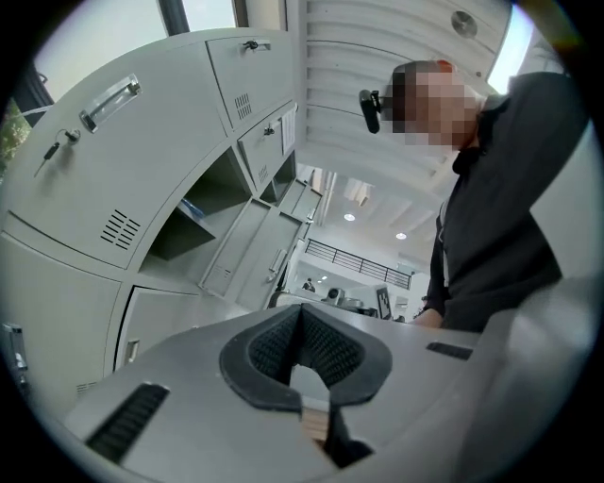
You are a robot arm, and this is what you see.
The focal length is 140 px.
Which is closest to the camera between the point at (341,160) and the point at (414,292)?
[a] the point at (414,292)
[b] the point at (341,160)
b
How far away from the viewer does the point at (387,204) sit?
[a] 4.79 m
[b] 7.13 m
a
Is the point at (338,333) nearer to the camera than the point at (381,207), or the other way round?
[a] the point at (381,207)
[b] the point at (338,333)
b
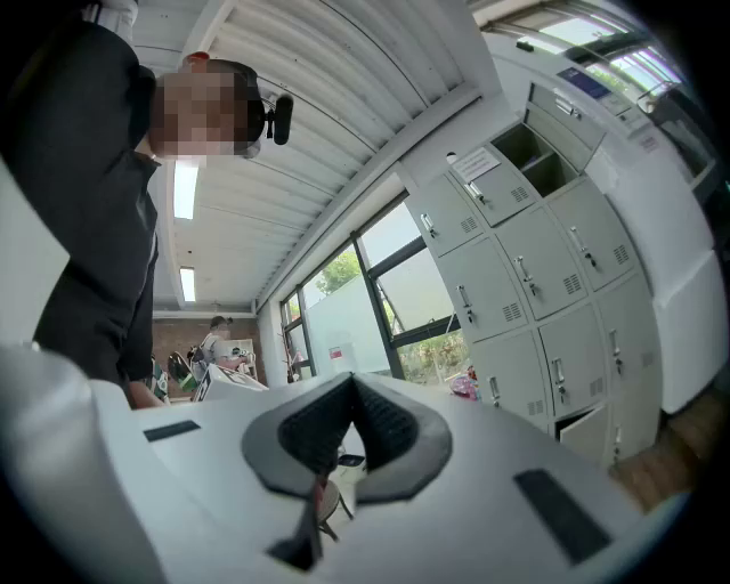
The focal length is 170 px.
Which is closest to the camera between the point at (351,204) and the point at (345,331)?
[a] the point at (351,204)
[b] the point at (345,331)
a
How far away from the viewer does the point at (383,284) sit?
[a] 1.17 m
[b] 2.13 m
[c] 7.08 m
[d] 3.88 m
b
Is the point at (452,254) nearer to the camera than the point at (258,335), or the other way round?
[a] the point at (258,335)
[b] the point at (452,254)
b
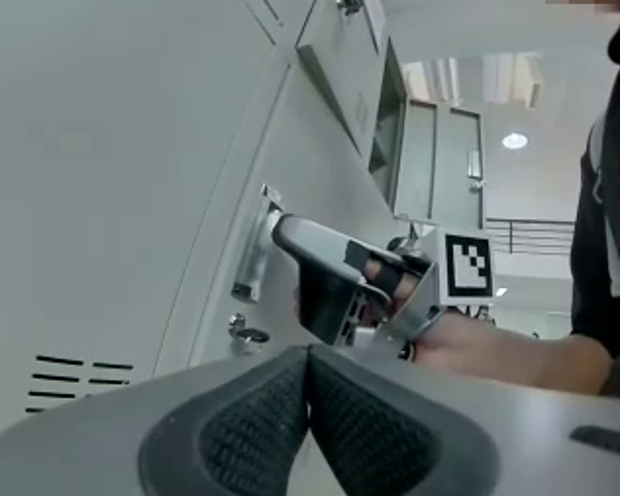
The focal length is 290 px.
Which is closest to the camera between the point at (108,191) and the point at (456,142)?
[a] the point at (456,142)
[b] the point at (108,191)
b
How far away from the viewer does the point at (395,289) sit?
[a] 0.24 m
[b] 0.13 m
a
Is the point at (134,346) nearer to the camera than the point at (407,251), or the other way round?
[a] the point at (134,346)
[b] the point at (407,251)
a
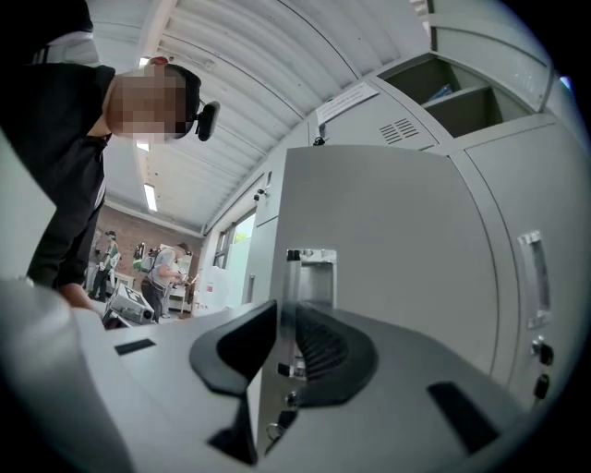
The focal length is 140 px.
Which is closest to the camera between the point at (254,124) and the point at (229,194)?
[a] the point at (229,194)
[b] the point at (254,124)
b
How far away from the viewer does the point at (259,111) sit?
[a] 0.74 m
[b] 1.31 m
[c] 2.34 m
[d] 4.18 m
b
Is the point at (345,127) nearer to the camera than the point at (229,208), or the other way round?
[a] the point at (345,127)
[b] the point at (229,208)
a
